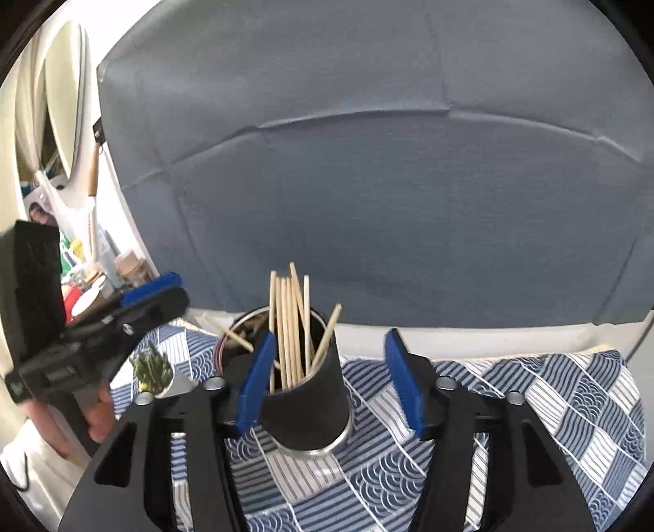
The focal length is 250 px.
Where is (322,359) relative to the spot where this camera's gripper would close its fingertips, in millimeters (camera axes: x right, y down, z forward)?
(-4, 29, 52)

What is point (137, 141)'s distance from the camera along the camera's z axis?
11.70 inches

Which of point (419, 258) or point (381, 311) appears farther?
point (381, 311)

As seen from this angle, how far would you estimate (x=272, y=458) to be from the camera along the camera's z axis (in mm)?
245

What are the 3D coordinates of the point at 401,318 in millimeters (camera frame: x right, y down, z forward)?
(115, 71, 368)

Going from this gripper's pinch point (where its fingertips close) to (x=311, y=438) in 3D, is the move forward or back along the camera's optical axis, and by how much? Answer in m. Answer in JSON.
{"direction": "forward", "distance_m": 0.089}

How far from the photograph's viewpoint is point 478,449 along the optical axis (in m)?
0.203

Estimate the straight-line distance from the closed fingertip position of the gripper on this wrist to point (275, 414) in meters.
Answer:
0.101

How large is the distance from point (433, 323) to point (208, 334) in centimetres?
41.3

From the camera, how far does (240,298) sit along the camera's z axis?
44.4 centimetres

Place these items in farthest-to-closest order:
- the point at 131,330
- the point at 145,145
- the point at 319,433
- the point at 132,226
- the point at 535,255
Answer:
the point at 132,226 > the point at 145,145 > the point at 535,255 > the point at 319,433 > the point at 131,330

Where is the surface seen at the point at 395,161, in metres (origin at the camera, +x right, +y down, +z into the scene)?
(0.073, -0.117, 0.239)

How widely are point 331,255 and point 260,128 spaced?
7.28 inches

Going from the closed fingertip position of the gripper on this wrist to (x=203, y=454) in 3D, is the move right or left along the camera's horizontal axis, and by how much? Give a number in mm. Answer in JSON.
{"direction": "left", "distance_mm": 32}

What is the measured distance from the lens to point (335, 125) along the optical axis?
232 millimetres

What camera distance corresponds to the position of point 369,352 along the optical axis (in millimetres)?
367

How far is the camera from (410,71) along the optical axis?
177mm

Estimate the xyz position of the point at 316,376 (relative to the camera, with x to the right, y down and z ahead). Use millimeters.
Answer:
(-7, 75, 170)

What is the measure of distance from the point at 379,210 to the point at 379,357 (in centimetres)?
21.4

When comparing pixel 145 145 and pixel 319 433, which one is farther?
pixel 145 145

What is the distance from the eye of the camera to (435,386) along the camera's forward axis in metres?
0.074

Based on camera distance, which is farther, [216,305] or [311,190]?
[216,305]

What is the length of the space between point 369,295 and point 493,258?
182 millimetres

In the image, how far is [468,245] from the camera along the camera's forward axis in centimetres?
26.9

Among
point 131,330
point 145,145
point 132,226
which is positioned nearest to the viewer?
point 131,330

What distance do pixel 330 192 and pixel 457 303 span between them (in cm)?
23.1

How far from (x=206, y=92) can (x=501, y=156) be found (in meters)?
0.356
